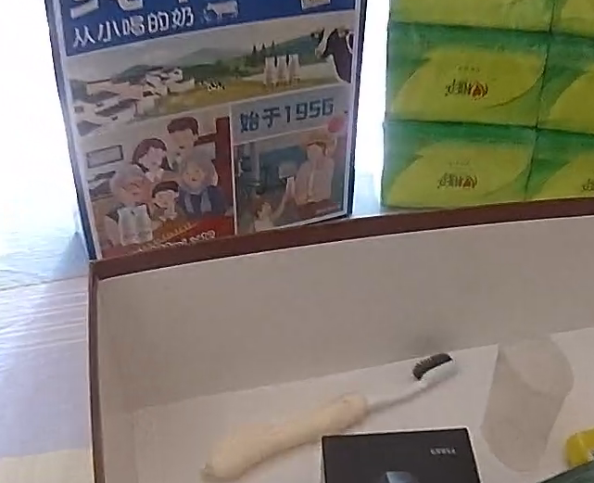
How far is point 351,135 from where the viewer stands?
21.29 inches

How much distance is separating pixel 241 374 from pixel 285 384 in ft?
0.101

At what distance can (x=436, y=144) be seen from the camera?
563mm

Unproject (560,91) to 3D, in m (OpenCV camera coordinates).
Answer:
(0.212, -0.130, 0.533)

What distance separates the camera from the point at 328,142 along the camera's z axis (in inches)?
20.97

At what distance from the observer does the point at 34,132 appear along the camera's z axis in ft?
4.638

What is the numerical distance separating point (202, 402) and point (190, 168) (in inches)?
6.67

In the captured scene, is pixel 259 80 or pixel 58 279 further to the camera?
pixel 58 279

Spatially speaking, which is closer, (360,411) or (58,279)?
(360,411)

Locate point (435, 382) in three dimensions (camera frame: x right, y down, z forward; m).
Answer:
(0.089, 0.090, 0.431)

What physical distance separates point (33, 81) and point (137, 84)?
105.0 centimetres

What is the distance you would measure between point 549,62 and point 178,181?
0.304m

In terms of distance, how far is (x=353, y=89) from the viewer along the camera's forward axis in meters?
0.517

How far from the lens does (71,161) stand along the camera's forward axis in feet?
1.458

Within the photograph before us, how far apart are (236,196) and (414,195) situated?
0.161 meters

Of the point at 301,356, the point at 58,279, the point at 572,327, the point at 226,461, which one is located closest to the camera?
the point at 226,461

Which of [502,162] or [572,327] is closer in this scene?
[572,327]

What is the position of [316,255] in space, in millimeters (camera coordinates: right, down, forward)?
(11, 7, 380)

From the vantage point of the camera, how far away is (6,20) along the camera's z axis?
4.177 feet

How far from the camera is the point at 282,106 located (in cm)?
49.7

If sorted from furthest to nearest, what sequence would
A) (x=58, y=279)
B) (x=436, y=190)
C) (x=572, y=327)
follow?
(x=436, y=190) → (x=58, y=279) → (x=572, y=327)

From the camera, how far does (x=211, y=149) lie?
48.9 cm

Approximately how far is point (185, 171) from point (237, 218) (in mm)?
64
